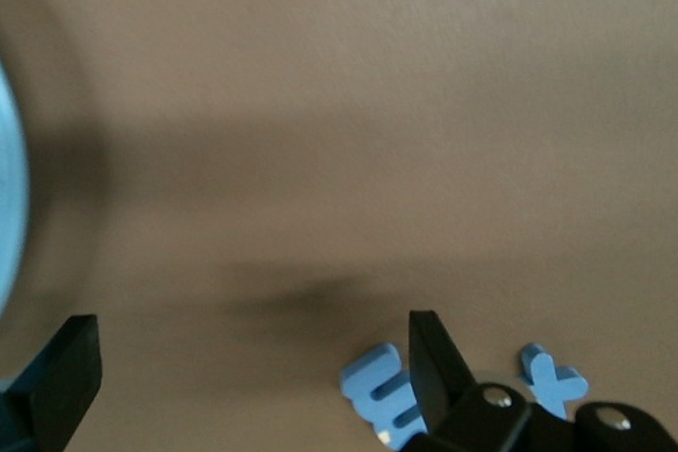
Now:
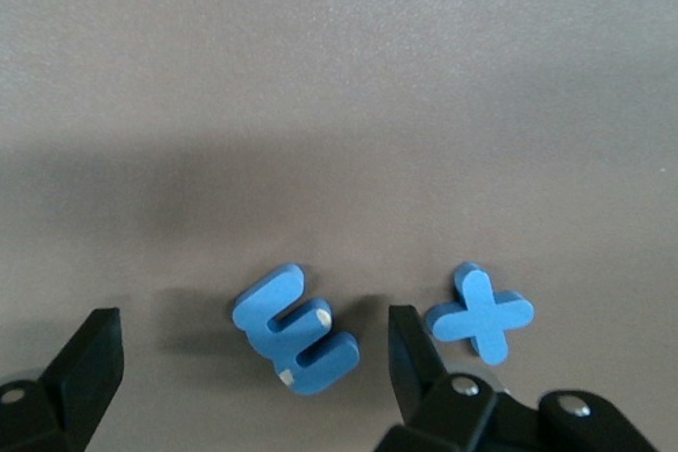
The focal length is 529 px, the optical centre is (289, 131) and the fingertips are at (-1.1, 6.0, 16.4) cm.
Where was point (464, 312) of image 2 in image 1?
[531, 386]
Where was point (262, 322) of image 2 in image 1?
[365, 392]
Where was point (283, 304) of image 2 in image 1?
[384, 379]
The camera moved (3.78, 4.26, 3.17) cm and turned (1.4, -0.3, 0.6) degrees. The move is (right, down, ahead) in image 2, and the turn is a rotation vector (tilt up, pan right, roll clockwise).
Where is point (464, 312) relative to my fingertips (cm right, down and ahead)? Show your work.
In image 1: (531, 386)
Lens distortion: small
Without the rotation = (531, 386) rotated by (-1.4, 0.3, -0.6) degrees = (540, 400)
Parallax in y = 400 - 312 = 88 px
Pixels from centre = 400 - 131 = 269 px
Depth = (focal length · move down - pixels from centre · move ahead) / parallax = (529 · 4.26 - 269 · 3.17) / 88 = (2253.54 - 852.73) / 88 = 1400.81 / 88 = 15.9 cm
Right of the camera = (x - centre x) · depth / focal length = (464 - 289) · 15.9 / 529 = 5.3 cm
Down from the camera = (y - centre y) · depth / focal length = (312 - 131) · 15.9 / 529 = 5.4 cm
From the fingertips = (right, down, depth) - fingertips = (5.3, 5.4, 15.9) - (-1.1, 6.0, 16.4) = (6.4, -0.6, -0.5) cm
If I closed now, would that point be between the fingertips? no
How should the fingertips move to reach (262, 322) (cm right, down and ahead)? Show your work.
In image 1: (365, 392)
Lens distortion: small
Without the rotation = (365, 392) rotated by (-1.4, 0.3, -0.6) degrees = (372, 408)
Parallax in x = 372 - 262 = 110 px
Pixels from centre = 372 - 289 = 83 px
Depth = (focal length · move right - pixels from centre · move ahead) / parallax = (529 · 3.78 - 83 · 3.17) / 110 = (1999.62 - 263.11) / 110 = 1736.51 / 110 = 15.8 cm
Right of the camera = (x - centre x) · depth / focal length = (262 - 289) · 15.8 / 529 = -0.8 cm
Down from the camera = (y - centre y) · depth / focal length = (322 - 131) · 15.8 / 529 = 5.7 cm
From the fingertips = (right, down, depth) - fingertips = (-0.8, 5.7, 15.8) - (-1.1, 6.0, 16.4) = (0.3, -0.3, -0.6) cm
If I closed now, would that point be between the fingertips? yes
